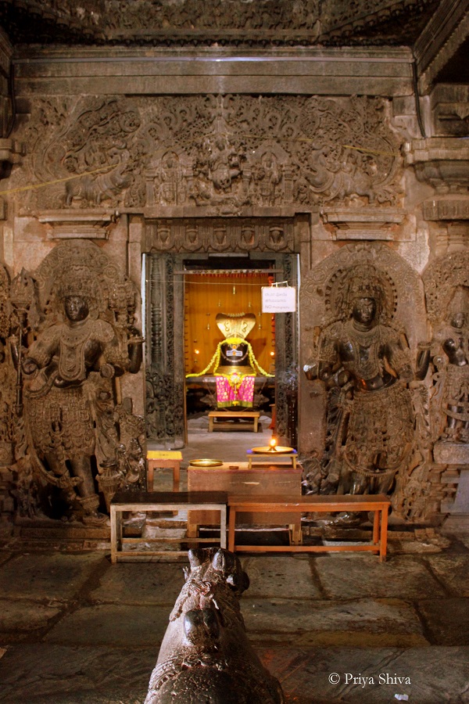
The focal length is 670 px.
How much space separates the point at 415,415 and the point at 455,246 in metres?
1.66

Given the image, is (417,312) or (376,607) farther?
(417,312)

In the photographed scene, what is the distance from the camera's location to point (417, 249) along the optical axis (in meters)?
6.54

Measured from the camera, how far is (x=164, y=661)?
242 cm

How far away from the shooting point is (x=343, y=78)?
651cm

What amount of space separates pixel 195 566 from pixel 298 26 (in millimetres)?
5304

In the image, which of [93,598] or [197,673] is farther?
[93,598]

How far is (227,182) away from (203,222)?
0.46 meters

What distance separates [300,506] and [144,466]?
1.73m

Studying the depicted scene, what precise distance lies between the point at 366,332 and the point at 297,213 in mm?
1355

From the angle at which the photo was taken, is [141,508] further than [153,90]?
No

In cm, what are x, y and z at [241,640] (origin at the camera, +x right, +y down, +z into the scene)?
(3, 110, 258)

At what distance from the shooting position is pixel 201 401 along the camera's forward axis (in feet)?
48.5

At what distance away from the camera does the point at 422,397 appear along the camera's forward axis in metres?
6.39

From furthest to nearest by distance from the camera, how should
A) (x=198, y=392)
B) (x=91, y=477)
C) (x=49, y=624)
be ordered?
(x=198, y=392) → (x=91, y=477) → (x=49, y=624)

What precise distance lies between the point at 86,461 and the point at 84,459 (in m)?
0.02

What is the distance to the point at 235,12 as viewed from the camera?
20.4ft

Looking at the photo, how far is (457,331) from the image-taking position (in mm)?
6348

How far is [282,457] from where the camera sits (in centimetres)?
627

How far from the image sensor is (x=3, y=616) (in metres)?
4.54

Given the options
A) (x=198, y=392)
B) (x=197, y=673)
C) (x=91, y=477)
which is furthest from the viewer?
(x=198, y=392)

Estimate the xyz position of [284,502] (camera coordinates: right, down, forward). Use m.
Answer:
(0.40, 1.21, 5.41)

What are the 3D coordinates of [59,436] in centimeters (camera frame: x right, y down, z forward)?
(-162, 78, 623)
